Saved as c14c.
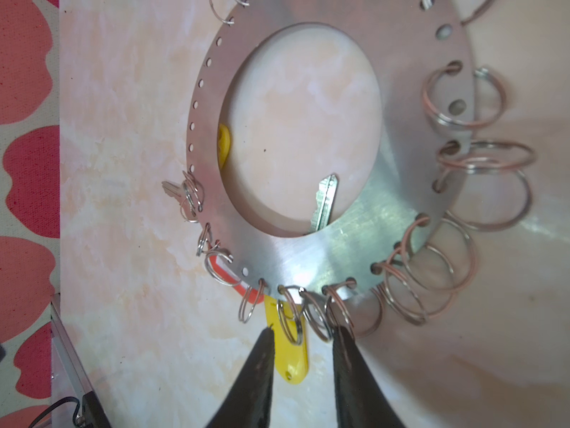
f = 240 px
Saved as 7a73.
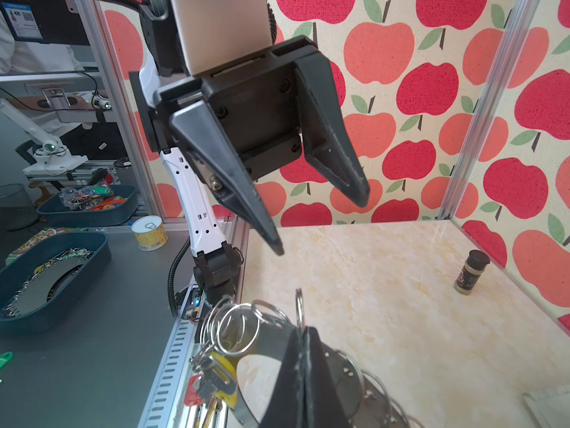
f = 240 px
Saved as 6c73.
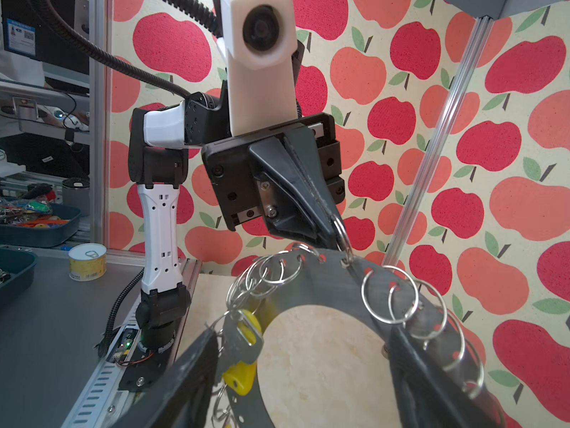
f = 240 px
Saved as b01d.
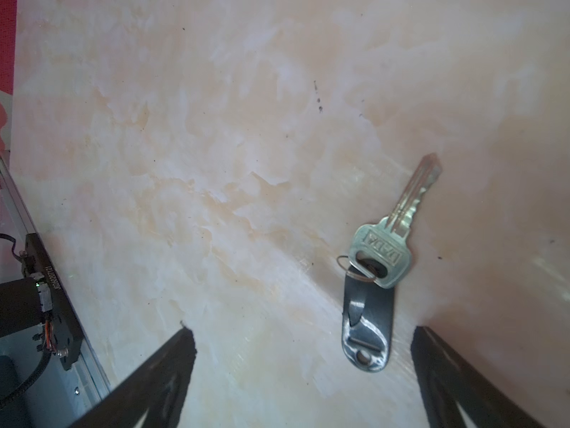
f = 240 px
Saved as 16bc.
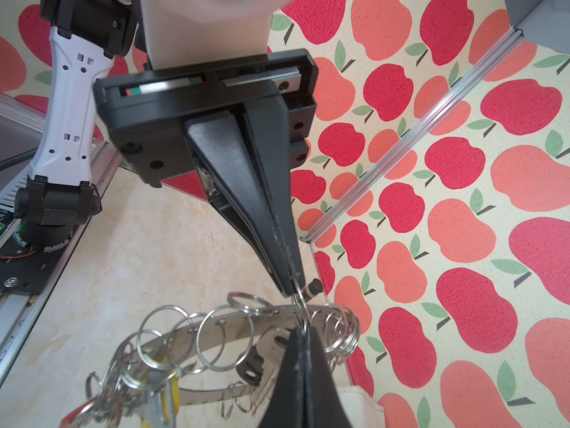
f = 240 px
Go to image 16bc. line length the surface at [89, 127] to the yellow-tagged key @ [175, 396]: 39.6 centimetres.
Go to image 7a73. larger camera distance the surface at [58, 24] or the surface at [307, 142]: The surface at [58, 24].
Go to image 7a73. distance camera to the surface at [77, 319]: 55.1 centimetres.
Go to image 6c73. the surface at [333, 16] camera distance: 64.7 centimetres.
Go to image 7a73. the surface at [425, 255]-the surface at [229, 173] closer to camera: The surface at [229, 173].
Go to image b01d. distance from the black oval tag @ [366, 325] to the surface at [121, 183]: 23.7 centimetres.
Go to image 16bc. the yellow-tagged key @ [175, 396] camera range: 13.1 centimetres.
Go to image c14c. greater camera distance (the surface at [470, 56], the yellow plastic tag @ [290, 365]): The yellow plastic tag @ [290, 365].
